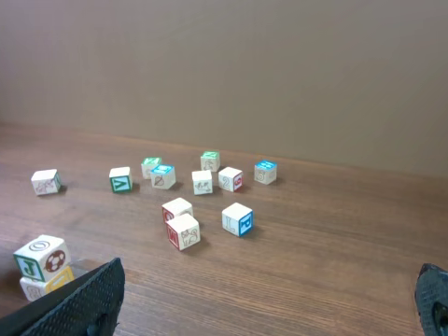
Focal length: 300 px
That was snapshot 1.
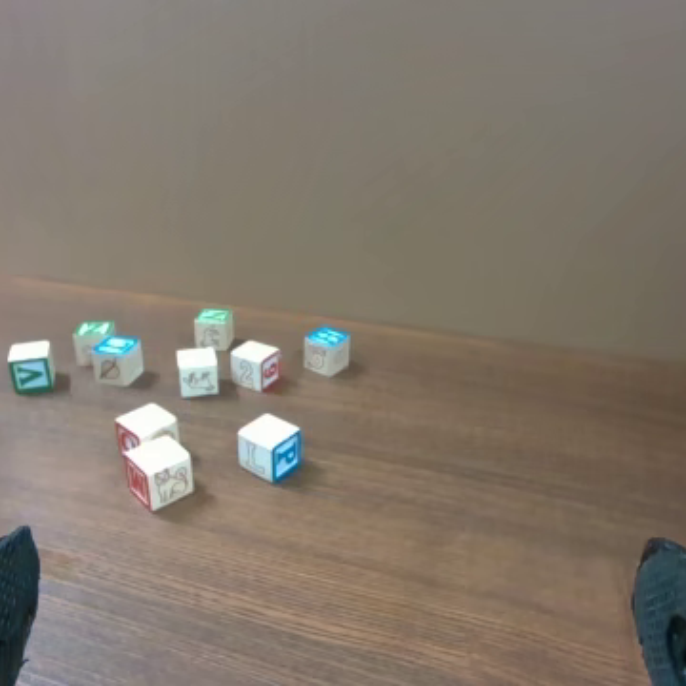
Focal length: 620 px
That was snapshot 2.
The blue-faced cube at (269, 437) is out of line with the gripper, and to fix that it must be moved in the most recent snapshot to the right.
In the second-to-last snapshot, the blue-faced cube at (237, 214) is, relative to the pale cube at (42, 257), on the right.
